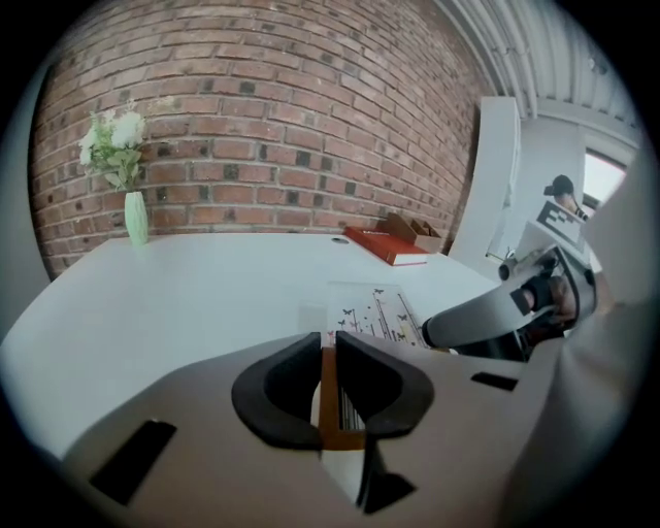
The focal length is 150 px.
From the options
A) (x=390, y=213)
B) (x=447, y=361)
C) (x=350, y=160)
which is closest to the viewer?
(x=447, y=361)

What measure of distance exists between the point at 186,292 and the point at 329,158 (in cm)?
48.3

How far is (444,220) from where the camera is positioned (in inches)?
35.12

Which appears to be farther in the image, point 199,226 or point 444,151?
point 444,151

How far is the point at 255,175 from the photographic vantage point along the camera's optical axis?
1.188 feet

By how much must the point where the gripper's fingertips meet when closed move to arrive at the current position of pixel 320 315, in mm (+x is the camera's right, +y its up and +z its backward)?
(-19, -17, -83)

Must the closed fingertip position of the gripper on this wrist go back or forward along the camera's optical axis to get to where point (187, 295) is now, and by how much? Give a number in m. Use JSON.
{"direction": "forward", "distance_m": 0.056}

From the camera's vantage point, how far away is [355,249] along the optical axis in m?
0.44

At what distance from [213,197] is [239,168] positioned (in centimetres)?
10.1

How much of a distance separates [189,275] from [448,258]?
0.82 m

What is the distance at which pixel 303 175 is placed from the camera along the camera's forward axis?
16.50 inches

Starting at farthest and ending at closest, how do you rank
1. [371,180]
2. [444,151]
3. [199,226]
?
1. [444,151]
2. [371,180]
3. [199,226]

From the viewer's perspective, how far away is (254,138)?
316 millimetres

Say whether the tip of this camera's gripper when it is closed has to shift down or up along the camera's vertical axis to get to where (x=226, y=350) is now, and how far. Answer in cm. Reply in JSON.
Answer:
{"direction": "down", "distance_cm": 3.4}

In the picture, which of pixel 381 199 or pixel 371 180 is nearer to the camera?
pixel 371 180

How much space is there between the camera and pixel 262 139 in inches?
12.85

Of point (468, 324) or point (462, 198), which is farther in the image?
point (462, 198)

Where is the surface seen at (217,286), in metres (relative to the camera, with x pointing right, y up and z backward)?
(-0.164, -0.038, -0.199)

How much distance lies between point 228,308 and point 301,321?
0.09 m

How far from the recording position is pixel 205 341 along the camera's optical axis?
0.12 meters

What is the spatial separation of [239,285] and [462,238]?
1295mm

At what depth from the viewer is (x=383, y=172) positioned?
0.53 m

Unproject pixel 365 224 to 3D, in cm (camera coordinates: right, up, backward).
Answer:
(14.6, 14.3, -60.1)

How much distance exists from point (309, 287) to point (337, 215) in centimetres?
35.2

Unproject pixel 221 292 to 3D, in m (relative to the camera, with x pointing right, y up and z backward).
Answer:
(-0.150, -0.045, -0.191)

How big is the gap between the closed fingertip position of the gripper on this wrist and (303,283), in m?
0.15

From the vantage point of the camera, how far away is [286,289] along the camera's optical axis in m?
0.23
